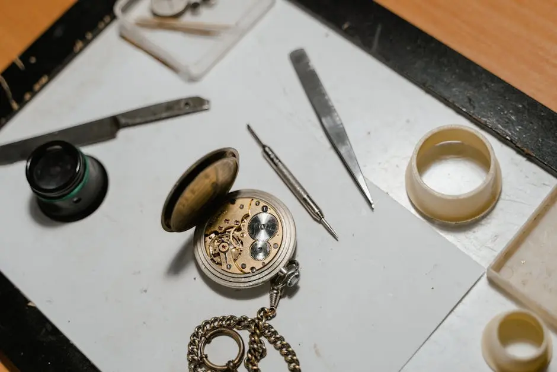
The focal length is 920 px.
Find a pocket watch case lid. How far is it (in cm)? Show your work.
Position in the image: (199, 190)
Endpoints: (165, 229), (235, 149)
Apparent span = sqrt((235 - 165)^2 + (229 - 149)^2) = 106 px
True span ≈ 4.9 cm
Distance from the camera = focal length * true span / apparent span = 920 * 4.9 / 106 = 42.5 cm
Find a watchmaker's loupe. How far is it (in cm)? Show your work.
Position in the image: (66, 181)
Endpoints: (33, 151), (96, 209)
Apparent span = sqrt((96 - 33)^2 + (209 - 151)^2) = 86 px
True span ≈ 4.3 cm
Distance from the camera = focal length * true span / apparent span = 920 * 4.3 / 86 = 46.0 cm
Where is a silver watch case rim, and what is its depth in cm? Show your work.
Position in the image: (271, 266)
Endpoints: (208, 276), (292, 216)
Apparent span = sqrt((292 - 208)^2 + (276 - 216)^2) = 103 px
True span ≈ 4.9 cm
Distance from the camera = focal length * true span / apparent span = 920 * 4.9 / 103 = 43.8 cm
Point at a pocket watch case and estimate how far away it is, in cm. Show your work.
Position in the image: (230, 222)
Endpoints: (183, 172), (277, 273)
Apparent span = sqrt((277 - 183)^2 + (273 - 172)^2) = 138 px
True span ≈ 6.6 cm
Distance from the camera = focal length * true span / apparent span = 920 * 6.6 / 138 = 44.0 cm
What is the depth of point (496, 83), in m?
0.470
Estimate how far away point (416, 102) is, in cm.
47.7
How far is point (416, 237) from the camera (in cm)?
44.9
